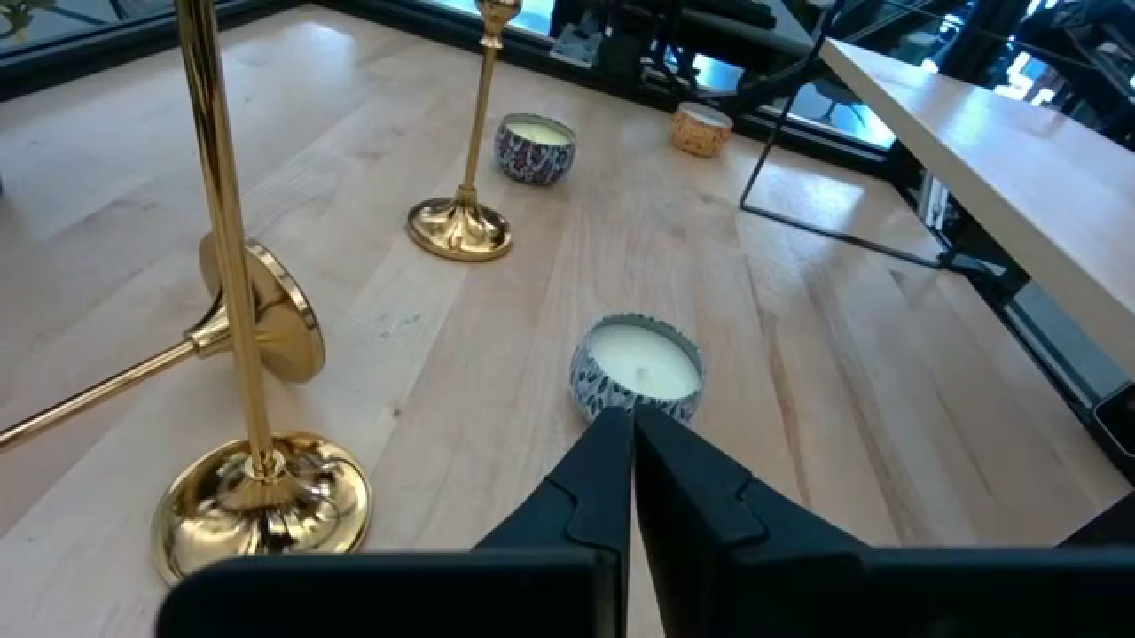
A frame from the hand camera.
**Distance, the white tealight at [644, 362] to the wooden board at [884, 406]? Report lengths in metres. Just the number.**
0.17

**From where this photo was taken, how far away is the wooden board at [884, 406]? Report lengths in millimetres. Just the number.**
341

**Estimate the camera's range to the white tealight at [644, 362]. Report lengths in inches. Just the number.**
11

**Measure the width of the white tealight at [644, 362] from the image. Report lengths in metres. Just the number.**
0.06

